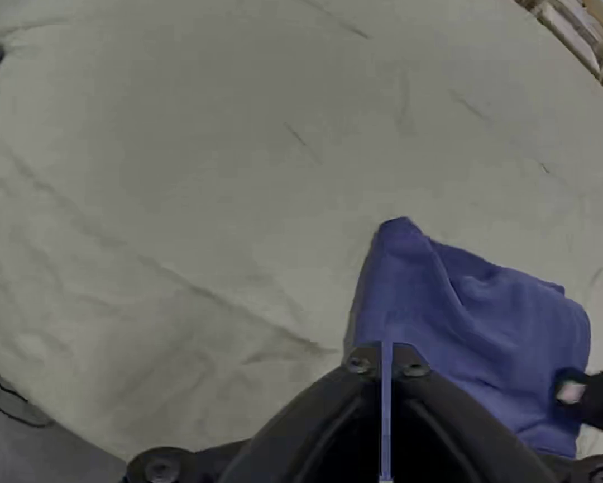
pixel (465, 273) distance from lens: 257mm
point-to-point distance pixel (466, 20)–pixel (230, 337): 618mm
pixel (311, 141) depth value: 270mm
